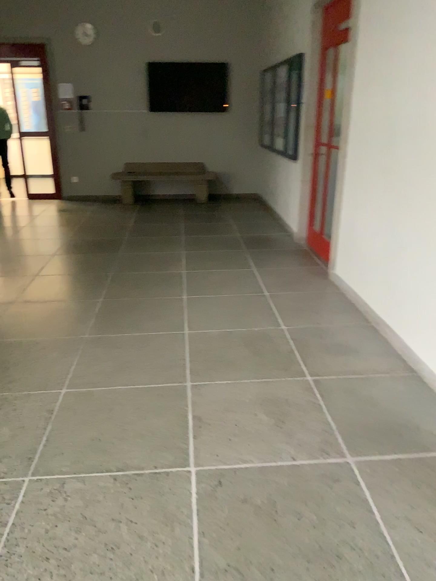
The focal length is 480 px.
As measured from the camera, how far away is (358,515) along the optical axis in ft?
5.94

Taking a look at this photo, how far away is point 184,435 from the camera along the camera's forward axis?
226cm

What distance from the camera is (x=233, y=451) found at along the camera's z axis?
2.15 meters

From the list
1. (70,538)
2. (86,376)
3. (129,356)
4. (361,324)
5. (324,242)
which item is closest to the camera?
(70,538)

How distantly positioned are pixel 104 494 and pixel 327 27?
13.0ft

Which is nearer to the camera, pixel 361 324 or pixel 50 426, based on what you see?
pixel 50 426

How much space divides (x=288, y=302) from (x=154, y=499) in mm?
2195

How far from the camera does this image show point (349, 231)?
3.84 m

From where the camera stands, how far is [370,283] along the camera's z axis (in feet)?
11.6

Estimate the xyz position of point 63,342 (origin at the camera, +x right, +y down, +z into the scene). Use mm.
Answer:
(-1009, 385, 3160)

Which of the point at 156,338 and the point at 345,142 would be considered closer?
the point at 156,338

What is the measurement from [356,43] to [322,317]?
2029mm

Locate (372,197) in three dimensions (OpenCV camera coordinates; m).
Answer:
(1.11, -0.62, 3.45)

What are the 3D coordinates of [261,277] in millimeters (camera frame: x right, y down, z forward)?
(402, -66, 4379)

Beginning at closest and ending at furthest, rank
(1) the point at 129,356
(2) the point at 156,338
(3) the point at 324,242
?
(1) the point at 129,356
(2) the point at 156,338
(3) the point at 324,242

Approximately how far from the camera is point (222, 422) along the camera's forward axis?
236 centimetres

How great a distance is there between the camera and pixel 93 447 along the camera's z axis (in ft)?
7.14

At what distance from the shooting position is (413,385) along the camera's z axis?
2.67 meters

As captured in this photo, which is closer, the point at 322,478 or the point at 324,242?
the point at 322,478

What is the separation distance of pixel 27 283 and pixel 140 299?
1.13 metres

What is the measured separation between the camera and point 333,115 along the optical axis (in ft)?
13.5

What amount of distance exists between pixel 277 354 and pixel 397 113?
1.69m

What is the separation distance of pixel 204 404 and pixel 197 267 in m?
2.28
